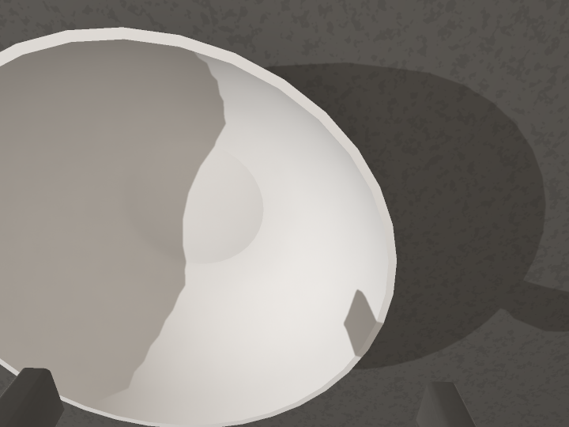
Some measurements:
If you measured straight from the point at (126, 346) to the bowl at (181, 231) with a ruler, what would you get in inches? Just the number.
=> 2.7
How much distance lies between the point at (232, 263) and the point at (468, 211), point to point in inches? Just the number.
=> 5.1
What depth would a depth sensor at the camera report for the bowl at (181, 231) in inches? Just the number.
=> 8.5
